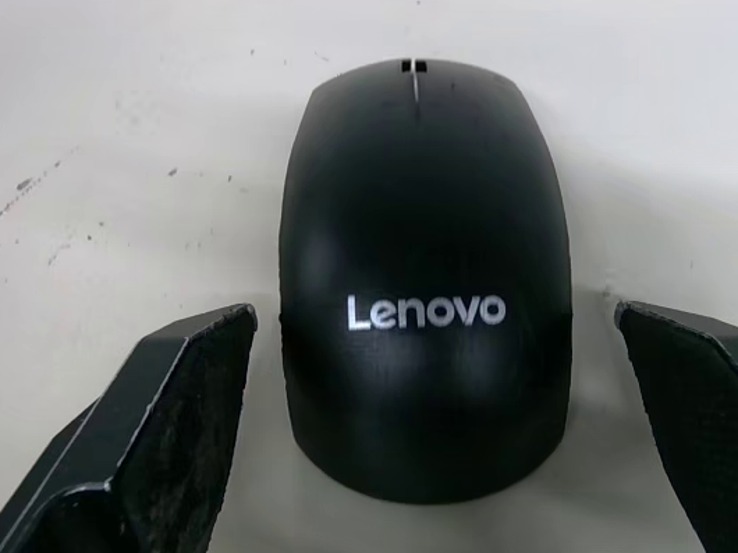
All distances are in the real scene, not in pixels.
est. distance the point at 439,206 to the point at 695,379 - 2 in
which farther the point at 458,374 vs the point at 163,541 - the point at 458,374
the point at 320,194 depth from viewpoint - 4 in
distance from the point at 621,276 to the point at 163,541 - 4 in
